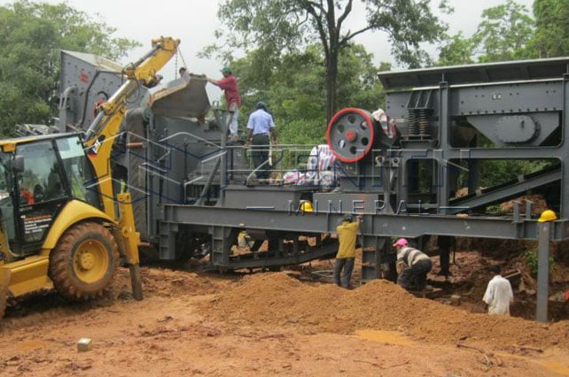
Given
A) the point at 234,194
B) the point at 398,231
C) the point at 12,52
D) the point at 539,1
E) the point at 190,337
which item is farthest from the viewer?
the point at 539,1

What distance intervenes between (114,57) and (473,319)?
39293 millimetres

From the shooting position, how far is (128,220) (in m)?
11.3

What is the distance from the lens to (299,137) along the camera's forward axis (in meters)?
26.8

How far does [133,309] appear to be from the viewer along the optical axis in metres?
10.6

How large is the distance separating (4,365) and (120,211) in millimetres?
3963

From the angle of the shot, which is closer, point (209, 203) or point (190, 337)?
point (190, 337)

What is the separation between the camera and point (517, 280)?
41.3ft

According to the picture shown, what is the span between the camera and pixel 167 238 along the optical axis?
14.5 meters

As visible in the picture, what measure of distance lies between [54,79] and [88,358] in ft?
90.8

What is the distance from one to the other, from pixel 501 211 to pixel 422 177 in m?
1.74

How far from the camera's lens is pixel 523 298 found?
12.0m

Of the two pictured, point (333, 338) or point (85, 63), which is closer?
point (333, 338)

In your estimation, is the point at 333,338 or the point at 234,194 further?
the point at 234,194

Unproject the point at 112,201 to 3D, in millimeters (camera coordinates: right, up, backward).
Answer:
(-2876, -214, -11318)

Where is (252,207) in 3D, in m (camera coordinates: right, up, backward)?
(-0.62, -0.37, -13.07)

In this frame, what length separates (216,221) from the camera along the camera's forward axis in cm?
1356

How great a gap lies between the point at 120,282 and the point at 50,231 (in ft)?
8.07

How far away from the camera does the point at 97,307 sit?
1068 centimetres

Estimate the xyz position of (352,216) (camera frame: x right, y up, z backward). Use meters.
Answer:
(1.16, -0.48, -11.67)

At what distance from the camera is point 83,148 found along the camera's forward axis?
10.7 meters

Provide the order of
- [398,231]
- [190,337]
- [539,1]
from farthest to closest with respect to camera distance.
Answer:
[539,1] → [398,231] → [190,337]

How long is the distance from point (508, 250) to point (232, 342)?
8.93 metres
